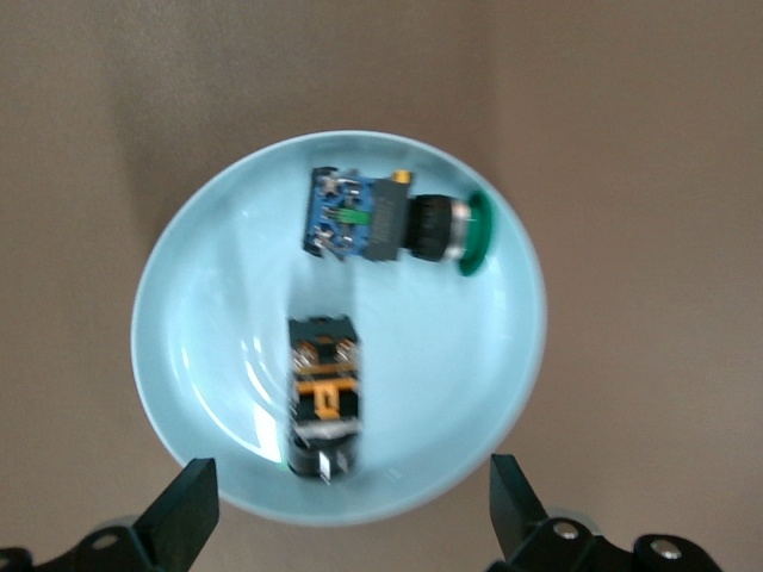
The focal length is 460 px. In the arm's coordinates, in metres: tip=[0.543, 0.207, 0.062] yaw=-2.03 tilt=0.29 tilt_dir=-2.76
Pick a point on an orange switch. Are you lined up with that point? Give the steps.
Orange switch: pixel (322, 393)
Spot straight below the gripper: (342, 413)
Offset right in the image ≈ -0.008 m
Offset up in the image ≈ 0.009 m
Image right, in the arm's axes = (cos(yaw), sin(yaw)) = (cos(-2.03), sin(-2.03)) = (-0.443, -0.896)
Image up, in the arm's axes = (-sin(yaw), cos(yaw)) = (0.896, -0.443)
Move = offset right · image right + offset up · image up = -0.008 · (-0.443, -0.896) + 0.009 · (0.896, -0.443) = (0.012, 0.003) m
New position = tip + move = (0.543, 0.207) + (0.012, 0.003) = (0.555, 0.210) m
Distance to move = √(0.012² + 0.003²) = 0.012 m
Lined up (within 0.02 m)? 0.012 < 0.02, so yes
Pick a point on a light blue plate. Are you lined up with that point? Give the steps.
Light blue plate: pixel (453, 358)
Spot straight below the gripper: (342, 413)
Offset right in the image ≈ 0.063 m
Offset up in the image ≈ 0.003 m
Image right, in the arm's axes = (cos(yaw), sin(yaw)) = (cos(-2.03), sin(-2.03)) = (-0.443, -0.896)
Image up, in the arm's axes = (-sin(yaw), cos(yaw)) = (0.896, -0.443)
Move = offset right · image right + offset up · image up = 0.063 · (-0.443, -0.896) + 0.003 · (0.896, -0.443) = (-0.025, -0.058) m
New position = tip + move = (0.543, 0.207) + (-0.025, -0.058) = (0.518, 0.149) m
Distance to move = √((-0.025)² + (-0.058)²) = 0.063 m
Lined up (within 0.02 m)? 0.063 ≥ 0.02, so no
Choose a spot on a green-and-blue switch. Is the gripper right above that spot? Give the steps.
Green-and-blue switch: pixel (382, 224)
Spot straight below the gripper: (342, 413)
Offset right in the image ≈ 0.020 m
Offset up in the image ≈ 0.079 m
Image right, in the arm's axes = (cos(yaw), sin(yaw)) = (cos(-2.03), sin(-2.03)) = (-0.443, -0.896)
Image up, in the arm's axes = (-sin(yaw), cos(yaw)) = (0.896, -0.443)
Move = offset right · image right + offset up · image up = 0.020 · (-0.443, -0.896) + 0.079 · (0.896, -0.443) = (0.062, -0.053) m
New position = tip + move = (0.543, 0.207) + (0.062, -0.053) = (0.605, 0.154) m
Distance to move = √(0.062² + (-0.053)²) = 0.082 m
Lined up (within 0.02 m)? 0.082 ≥ 0.02, so no
